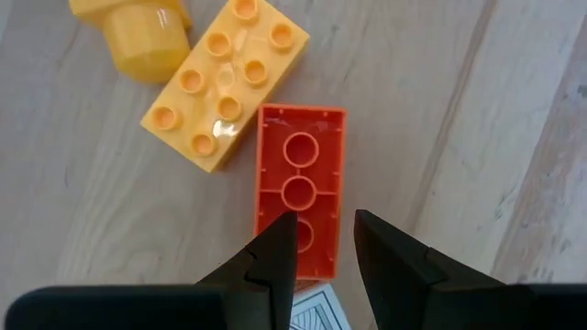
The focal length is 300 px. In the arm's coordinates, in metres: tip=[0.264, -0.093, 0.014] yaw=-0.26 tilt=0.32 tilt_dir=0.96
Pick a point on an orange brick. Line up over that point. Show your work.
Orange brick: pixel (300, 198)
Going straight down, the gripper lands at: (322, 219)
Error right in the picture ≈ -0.008 m
Error up in the picture ≈ 0.008 m
Picture right, in the arm's axes = (cos(yaw), sin(yaw)) = (cos(-0.26), sin(-0.26)) = (0.966, -0.257)
Picture up, in the arm's axes = (-sin(yaw), cos(yaw)) = (0.257, 0.966)
Move = error right × picture right + error up × picture up = -0.008 × (0.966, -0.257) + 0.008 × (0.257, 0.966) = (-0.006, 0.010) m
Goal = tip + move = (0.264, -0.093) + (-0.006, 0.010) = (0.258, -0.083) m
Length of the move = √((-0.006)² + 0.010²) = 0.012 m
Lined up before moving (within 0.02 m)? 0.012 < 0.02, so yes
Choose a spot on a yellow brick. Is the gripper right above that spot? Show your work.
Yellow brick: pixel (225, 82)
Going straight down, the gripper lands at: (322, 219)
Error right in the picture ≈ -0.035 m
Error up in the picture ≈ 0.050 m
Picture right, in the arm's axes = (cos(yaw), sin(yaw)) = (cos(-0.26), sin(-0.26)) = (0.966, -0.257)
Picture up, in the arm's axes = (-sin(yaw), cos(yaw)) = (0.257, 0.966)
Move = error right × picture right + error up × picture up = -0.035 × (0.966, -0.257) + 0.050 × (0.257, 0.966) = (-0.021, 0.057) m
Goal = tip + move = (0.264, -0.093) + (-0.021, 0.057) = (0.243, -0.036) m
Length of the move = √((-0.021)² + 0.057²) = 0.061 m
Lined up (within 0.02 m)? 0.061 ≥ 0.02, so no
